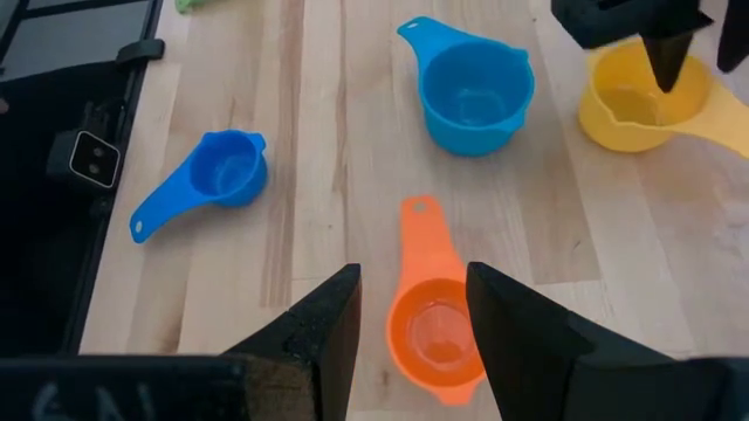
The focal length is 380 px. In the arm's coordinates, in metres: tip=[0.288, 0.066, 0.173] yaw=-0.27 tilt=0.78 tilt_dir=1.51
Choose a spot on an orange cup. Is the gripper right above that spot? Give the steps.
Orange cup: at (435, 322)
Spot straight below the gripper: (441, 332)
Offset right in the image ≈ -0.004 m
Offset up in the image ≈ 0.006 m
Image right, in the arm's axes = (cos(yaw), sin(yaw)) = (cos(-0.27), sin(-0.27)) = (0.964, -0.267)
Image up, in the arm's axes = (-sin(yaw), cos(yaw)) = (0.267, 0.964)
Move = offset right × image right + offset up × image up = -0.004 × (0.964, -0.267) + 0.006 × (0.267, 0.964) = (-0.002, 0.007) m
New position = tip + move = (0.288, 0.066) + (-0.002, 0.007) = (0.286, 0.073) m
Distance to move = √((-0.002)² + 0.007²) = 0.007 m
Lined up (within 0.02 m)? 0.007 < 0.02, so yes
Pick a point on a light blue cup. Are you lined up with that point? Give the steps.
Light blue cup: at (473, 94)
Spot straight below the gripper: (441, 332)
Offset right in the image ≈ 0.040 m
Offset up in the image ≈ 0.197 m
Image right, in the arm's axes = (cos(yaw), sin(yaw)) = (cos(-0.27), sin(-0.27)) = (0.964, -0.267)
Image up, in the arm's axes = (-sin(yaw), cos(yaw)) = (0.267, 0.964)
Move = offset right × image right + offset up × image up = 0.040 × (0.964, -0.267) + 0.197 × (0.267, 0.964) = (0.091, 0.179) m
New position = tip + move = (0.288, 0.066) + (0.091, 0.179) = (0.379, 0.245) m
Distance to move = √(0.091² + 0.179²) = 0.201 m
Lined up (within 0.02 m)? 0.201 ≥ 0.02, so no
